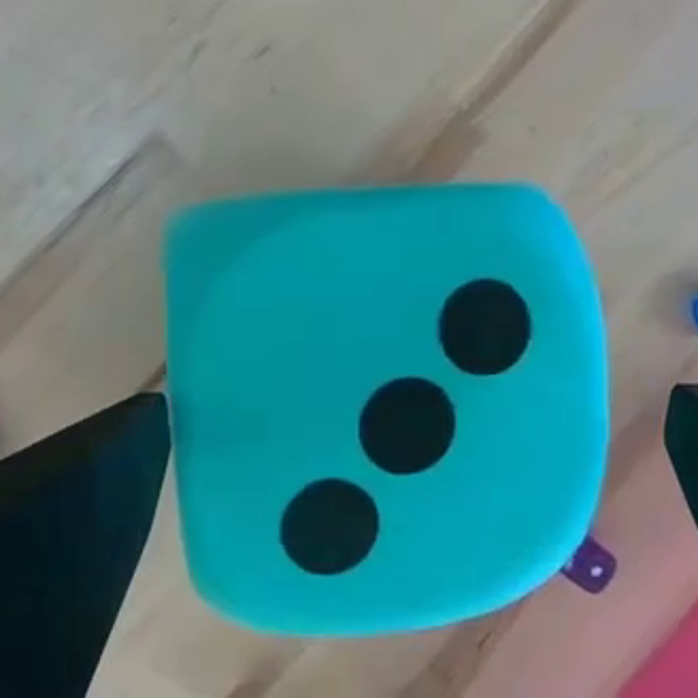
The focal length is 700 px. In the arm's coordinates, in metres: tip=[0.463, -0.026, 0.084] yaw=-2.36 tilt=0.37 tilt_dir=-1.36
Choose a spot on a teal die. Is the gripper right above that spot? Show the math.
Teal die: at (384, 433)
Spot straight below the gripper: (420, 421)
Error right in the image ≈ -0.006 m
Error up in the image ≈ -0.001 m
Image right, in the arm's axes = (cos(yaw), sin(yaw)) = (cos(-2.36), sin(-2.36)) = (-0.710, -0.704)
Image up, in the arm's axes = (-sin(yaw), cos(yaw)) = (0.704, -0.710)
Move = error right · image right + error up · image up = -0.006 · (-0.710, -0.704) + (-0.001) · (0.704, -0.710) = (0.004, 0.005) m
Target = tip + move = (0.463, -0.026) + (0.004, 0.005) = (0.467, -0.021) m
Length of the move = √(0.004² + 0.005²) = 0.006 m
Lined up (within 0.02 m)? 0.006 < 0.02, so yes
